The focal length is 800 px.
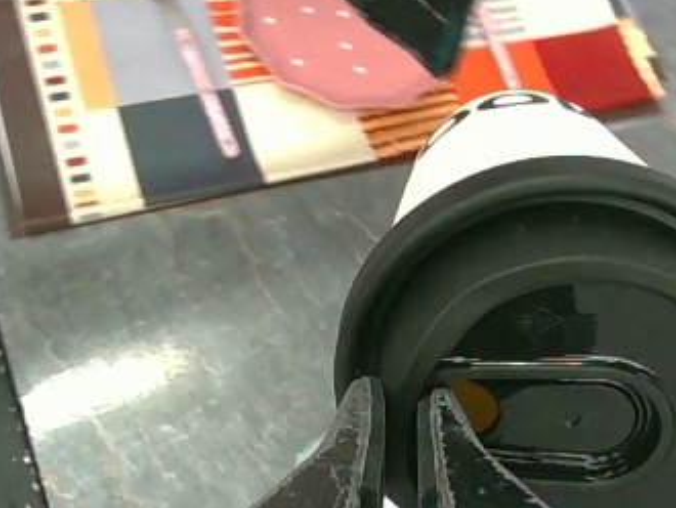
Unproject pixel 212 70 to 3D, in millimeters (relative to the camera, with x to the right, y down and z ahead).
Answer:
(-100, -147, 664)

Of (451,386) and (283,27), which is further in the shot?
(283,27)

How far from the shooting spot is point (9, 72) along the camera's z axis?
63.7cm

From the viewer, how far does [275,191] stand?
64.1cm

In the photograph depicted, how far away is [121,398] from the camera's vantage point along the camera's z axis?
57.0 cm

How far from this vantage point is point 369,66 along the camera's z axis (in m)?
0.681

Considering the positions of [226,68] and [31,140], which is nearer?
[31,140]

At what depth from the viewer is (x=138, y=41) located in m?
0.663

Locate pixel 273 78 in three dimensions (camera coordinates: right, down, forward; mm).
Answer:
(-51, -143, 670)

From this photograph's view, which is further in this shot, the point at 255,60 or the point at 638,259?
the point at 255,60

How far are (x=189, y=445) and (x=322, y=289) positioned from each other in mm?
150

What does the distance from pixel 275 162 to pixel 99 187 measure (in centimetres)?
13.3

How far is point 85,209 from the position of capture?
1.989ft

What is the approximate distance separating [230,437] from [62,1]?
1.221 feet

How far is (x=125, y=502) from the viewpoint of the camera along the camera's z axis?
1.794 ft

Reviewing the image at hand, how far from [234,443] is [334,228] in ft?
0.598

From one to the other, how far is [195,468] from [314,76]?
32.3 cm

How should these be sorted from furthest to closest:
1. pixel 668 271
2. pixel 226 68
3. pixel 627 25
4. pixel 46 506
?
pixel 627 25 → pixel 226 68 → pixel 46 506 → pixel 668 271

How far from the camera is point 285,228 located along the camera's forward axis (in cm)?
63.2

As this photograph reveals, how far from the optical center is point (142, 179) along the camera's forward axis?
62.2 cm

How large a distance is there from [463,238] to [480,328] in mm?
16

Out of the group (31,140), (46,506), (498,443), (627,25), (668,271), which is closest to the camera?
(668,271)

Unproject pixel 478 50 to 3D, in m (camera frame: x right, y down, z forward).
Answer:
(0.126, -0.182, 0.714)
